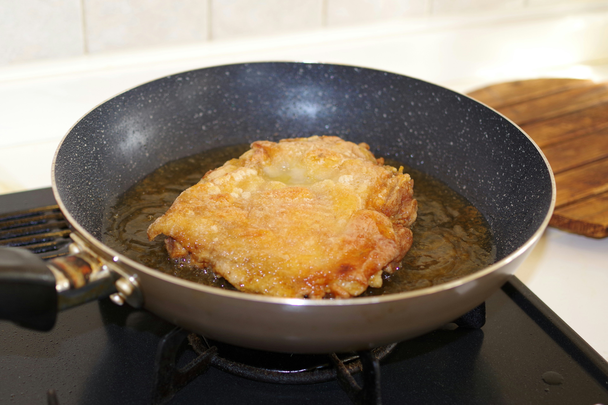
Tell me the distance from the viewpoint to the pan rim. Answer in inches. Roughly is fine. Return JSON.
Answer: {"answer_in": 14}
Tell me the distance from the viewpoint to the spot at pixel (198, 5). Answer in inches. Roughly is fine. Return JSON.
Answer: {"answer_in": 27}
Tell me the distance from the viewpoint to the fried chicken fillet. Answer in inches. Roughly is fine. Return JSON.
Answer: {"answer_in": 18}
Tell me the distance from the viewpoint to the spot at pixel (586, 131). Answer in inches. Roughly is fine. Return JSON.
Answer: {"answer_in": 26}
